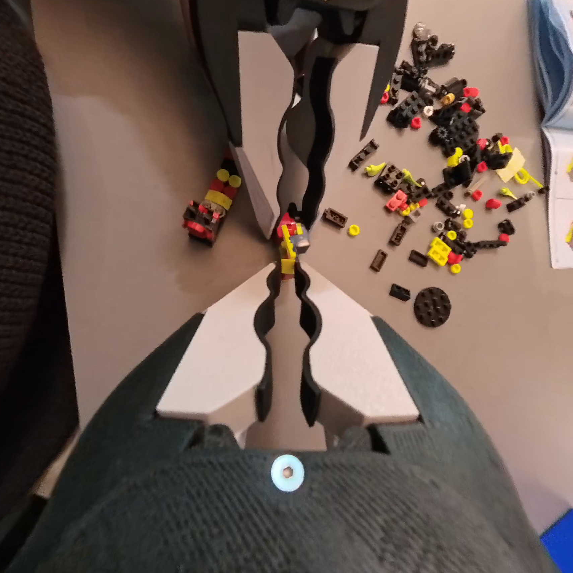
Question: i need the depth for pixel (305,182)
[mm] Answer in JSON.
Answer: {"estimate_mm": 197}

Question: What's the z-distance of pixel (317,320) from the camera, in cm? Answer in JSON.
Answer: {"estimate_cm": 9}

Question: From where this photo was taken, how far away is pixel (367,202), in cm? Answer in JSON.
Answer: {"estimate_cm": 21}

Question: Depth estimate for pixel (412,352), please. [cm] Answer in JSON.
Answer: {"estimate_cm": 8}

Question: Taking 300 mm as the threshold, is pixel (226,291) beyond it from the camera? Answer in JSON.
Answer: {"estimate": false}

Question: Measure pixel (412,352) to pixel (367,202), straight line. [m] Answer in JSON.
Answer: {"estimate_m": 0.15}

